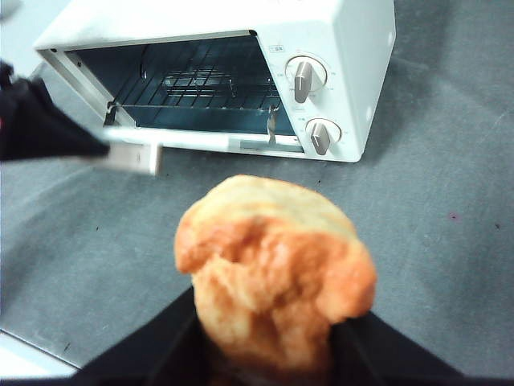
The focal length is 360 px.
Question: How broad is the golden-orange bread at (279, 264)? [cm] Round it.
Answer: 5 cm

